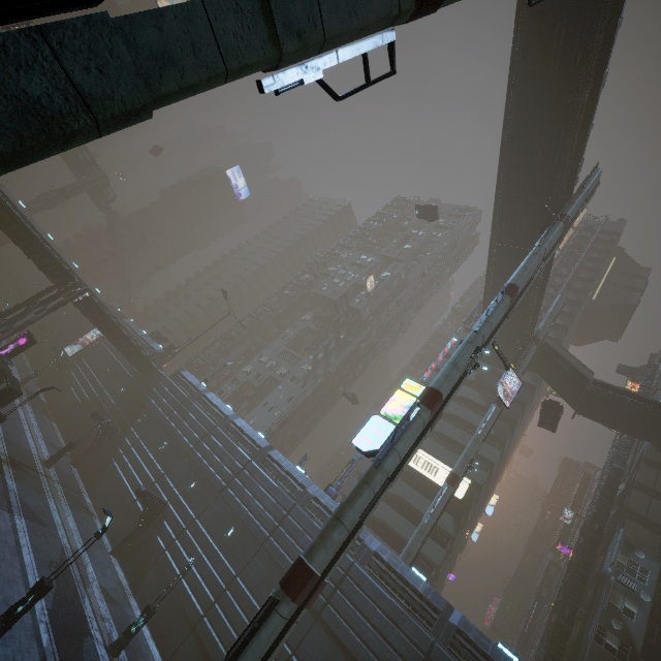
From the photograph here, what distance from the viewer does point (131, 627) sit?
18703 millimetres

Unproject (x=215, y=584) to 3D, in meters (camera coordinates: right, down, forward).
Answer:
(-8.12, 17.87, 23.30)

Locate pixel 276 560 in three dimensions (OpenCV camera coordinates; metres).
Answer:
(-3.86, 16.35, 23.52)

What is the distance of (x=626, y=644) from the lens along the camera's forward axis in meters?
24.5

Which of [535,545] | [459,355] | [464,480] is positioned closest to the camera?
[459,355]

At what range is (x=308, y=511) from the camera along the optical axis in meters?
26.2

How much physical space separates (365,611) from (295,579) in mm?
12836

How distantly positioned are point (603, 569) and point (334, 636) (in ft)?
79.6

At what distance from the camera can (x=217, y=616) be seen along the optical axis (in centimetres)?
2195

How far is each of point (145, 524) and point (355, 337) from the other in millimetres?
39514

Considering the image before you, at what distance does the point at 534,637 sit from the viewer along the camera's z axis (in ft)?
128

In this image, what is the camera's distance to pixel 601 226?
57.1 m

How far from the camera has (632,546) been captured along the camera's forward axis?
28141 millimetres

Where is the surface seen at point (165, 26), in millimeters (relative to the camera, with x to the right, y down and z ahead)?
(-1799, -3322, 3609)

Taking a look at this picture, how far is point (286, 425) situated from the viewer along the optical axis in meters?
51.7

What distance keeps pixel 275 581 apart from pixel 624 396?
1365 inches

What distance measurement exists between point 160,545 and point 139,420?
1450 cm

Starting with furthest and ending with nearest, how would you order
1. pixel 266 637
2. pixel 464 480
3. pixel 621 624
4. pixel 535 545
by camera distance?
pixel 535 545 → pixel 464 480 → pixel 621 624 → pixel 266 637

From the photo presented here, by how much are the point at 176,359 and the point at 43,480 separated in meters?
52.3

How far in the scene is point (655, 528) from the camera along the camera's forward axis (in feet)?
94.1

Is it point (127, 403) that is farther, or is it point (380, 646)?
point (127, 403)

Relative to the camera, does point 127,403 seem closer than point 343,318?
Yes

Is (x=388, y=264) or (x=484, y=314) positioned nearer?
(x=484, y=314)
